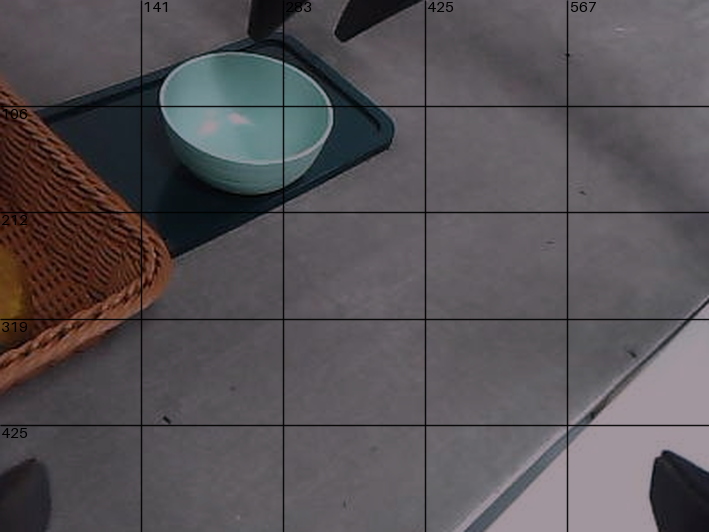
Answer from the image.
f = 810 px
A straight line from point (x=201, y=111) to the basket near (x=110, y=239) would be 170 mm long.
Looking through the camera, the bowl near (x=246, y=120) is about 633 mm away.
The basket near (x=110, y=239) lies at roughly 477 mm from the camera.
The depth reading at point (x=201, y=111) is 612 mm.
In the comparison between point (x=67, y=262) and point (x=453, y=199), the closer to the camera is point (x=67, y=262).
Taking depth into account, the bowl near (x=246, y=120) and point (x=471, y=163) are 186 mm apart.
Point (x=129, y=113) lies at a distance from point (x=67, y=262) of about 164 mm.
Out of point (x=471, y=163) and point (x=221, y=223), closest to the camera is point (x=221, y=223).
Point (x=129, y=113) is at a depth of 624 mm.
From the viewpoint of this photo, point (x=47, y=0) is 696 mm away.
